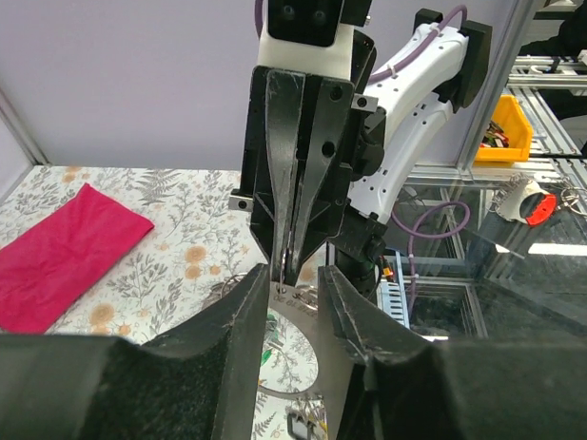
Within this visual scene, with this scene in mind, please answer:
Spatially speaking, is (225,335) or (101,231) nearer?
(225,335)

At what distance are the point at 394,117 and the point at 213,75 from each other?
0.48m

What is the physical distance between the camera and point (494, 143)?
884 mm

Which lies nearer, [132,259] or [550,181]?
[132,259]

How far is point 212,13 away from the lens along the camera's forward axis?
0.67 metres

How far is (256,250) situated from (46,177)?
556mm

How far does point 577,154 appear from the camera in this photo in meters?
0.87

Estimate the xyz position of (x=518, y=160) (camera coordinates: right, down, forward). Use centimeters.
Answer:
(51.2, -13.6, 82.7)

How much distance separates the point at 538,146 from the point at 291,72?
36.25 inches

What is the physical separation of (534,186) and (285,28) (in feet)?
2.53

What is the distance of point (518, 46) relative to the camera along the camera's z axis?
0.63m

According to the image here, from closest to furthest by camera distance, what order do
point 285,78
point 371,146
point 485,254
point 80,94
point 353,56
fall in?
point 285,78 → point 353,56 → point 371,146 → point 485,254 → point 80,94

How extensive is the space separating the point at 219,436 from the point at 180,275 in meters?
0.62

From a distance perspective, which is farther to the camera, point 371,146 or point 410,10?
point 410,10

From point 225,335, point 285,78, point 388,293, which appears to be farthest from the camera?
point 388,293

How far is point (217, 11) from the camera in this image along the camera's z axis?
666 mm

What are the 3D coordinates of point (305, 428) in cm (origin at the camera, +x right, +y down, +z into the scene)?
(1.6, 27.6, 48.2)

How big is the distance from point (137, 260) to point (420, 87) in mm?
555

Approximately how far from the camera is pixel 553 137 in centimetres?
92.3

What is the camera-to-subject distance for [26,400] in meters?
0.03

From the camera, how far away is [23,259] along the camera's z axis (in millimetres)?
665

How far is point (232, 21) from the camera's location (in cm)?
67.5

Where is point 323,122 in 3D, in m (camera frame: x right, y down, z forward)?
(0.017, -0.055, 0.209)
